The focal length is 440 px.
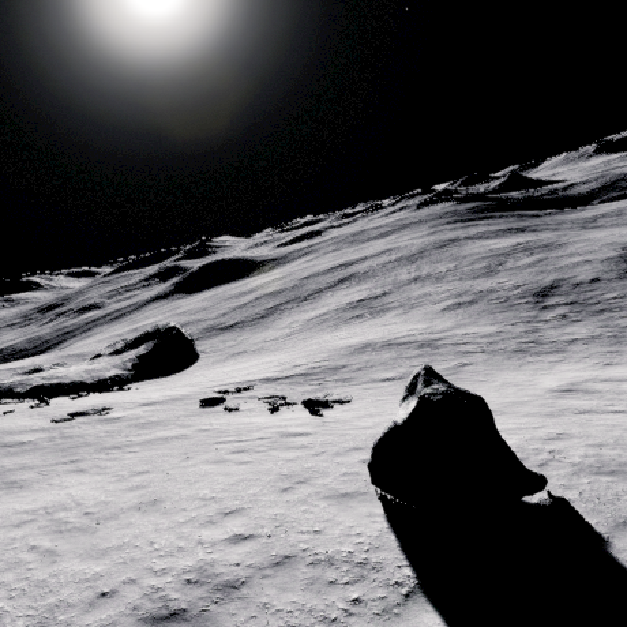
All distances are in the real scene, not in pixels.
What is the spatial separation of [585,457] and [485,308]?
30.8 m

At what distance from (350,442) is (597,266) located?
4379 centimetres

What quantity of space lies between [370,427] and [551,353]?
1562cm

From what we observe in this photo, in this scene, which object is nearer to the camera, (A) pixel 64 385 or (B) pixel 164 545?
(B) pixel 164 545

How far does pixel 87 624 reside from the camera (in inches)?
227

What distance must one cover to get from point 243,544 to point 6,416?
21.0 metres

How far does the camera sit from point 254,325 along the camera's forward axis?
2631 inches

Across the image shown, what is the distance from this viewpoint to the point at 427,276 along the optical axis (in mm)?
62942

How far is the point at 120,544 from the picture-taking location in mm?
7766

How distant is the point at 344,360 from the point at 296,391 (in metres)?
7.09

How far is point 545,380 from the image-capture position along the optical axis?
64.1ft

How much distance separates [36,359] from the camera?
77018 mm

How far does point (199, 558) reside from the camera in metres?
7.09

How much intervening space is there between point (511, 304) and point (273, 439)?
1278 inches

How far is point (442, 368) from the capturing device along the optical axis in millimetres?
23751

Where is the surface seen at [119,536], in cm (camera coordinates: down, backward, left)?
(443, -807, 385)

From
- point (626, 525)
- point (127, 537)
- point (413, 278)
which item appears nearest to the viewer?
point (626, 525)

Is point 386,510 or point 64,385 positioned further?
point 64,385

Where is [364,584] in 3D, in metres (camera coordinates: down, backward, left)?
(4.05, -6.14, -0.75)

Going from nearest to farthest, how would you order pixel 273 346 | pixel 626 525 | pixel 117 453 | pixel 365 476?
1. pixel 626 525
2. pixel 365 476
3. pixel 117 453
4. pixel 273 346

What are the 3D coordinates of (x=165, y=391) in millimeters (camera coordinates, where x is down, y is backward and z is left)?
(5056, -26783, 9374)

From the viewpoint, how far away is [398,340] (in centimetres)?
3266

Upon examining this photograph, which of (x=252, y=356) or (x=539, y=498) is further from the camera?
(x=252, y=356)
